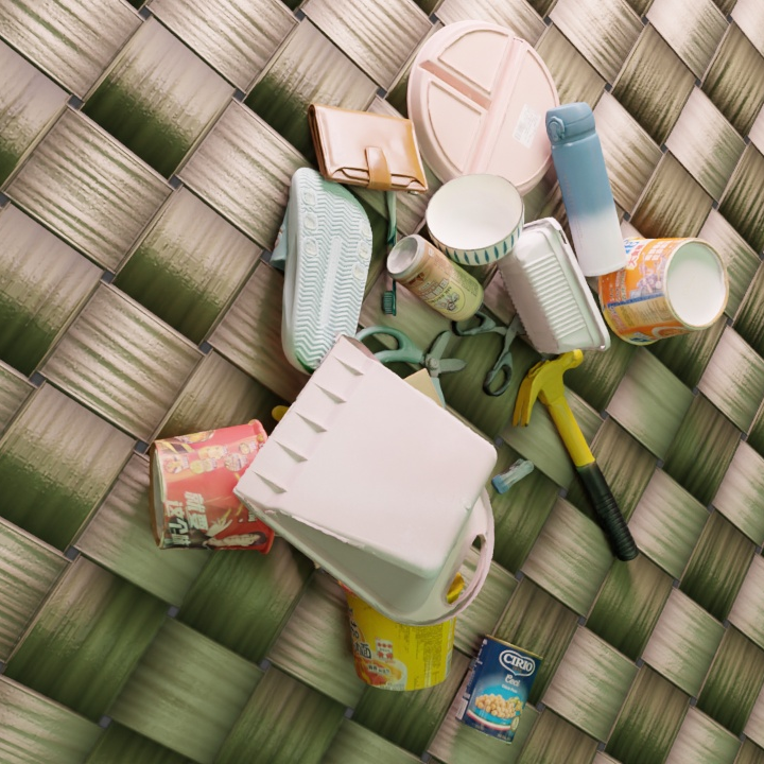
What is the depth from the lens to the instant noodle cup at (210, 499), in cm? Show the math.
Edges: (212, 429), (212, 549)
Real span parallel to the image plane ~ 12.0 cm
Apparent span = 549 - 429 = 120 px
Focal length ~ 970 px
Distance from the camera = focal length * real span / apparent span = 970 * 12.0 / 120 = 97.0 cm
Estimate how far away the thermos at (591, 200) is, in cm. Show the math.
Edges: (565, 104), (605, 274)
Real span parallel to the image plane ~ 22.3 cm
Apparent span = sqrt((605 - 565)**2 + (274 - 104)**2) = 175 px
Distance from the camera = focal length * real span / apparent span = 970 * 22.3 / 175 = 123.6 cm
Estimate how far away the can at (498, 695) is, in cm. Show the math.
Edges: (513, 645), (482, 732)
Real span parallel to the image plane ~ 11.3 cm
Apparent span = sqrt((513 - 482)**2 + (732 - 645)**2) = 92 px
Distance from the camera = focal length * real span / apparent span = 970 * 11.3 / 92 = 119.1 cm
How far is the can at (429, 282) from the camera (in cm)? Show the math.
Edges: (393, 245), (477, 311)
Real span parallel to the image plane ~ 12.5 cm
Apparent span = sqrt((477 - 393)**2 + (311 - 245)**2) = 107 px
Distance from the camera = focal length * real span / apparent span = 970 * 12.5 / 107 = 113.3 cm
